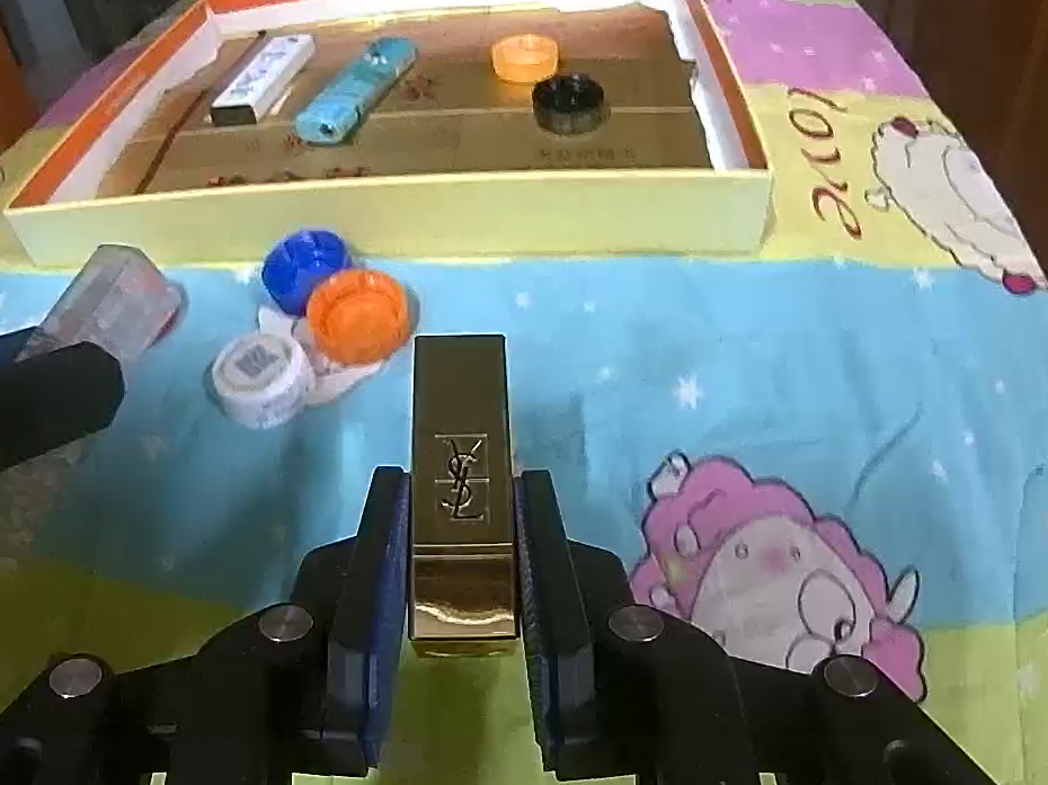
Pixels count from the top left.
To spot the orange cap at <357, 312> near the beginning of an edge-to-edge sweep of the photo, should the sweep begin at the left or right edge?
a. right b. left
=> b
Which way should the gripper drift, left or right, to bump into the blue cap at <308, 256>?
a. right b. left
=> b
